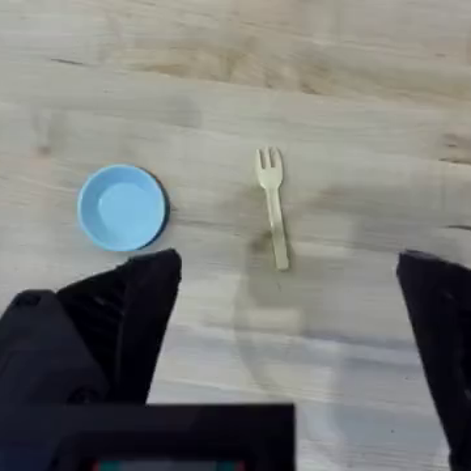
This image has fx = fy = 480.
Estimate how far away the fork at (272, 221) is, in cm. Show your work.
True span: about 11.0 cm
Opposite edges: (268, 147), (276, 267)
Span in the image = sqrt((276 - 268)^2 + (267 - 147)^2) = 120 px
Depth = focal length * true span / span in the image = 480 * 11.0 / 120 = 44.0 cm
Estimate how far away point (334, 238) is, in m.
0.444
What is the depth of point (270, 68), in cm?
44.1
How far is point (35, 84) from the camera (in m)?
0.440
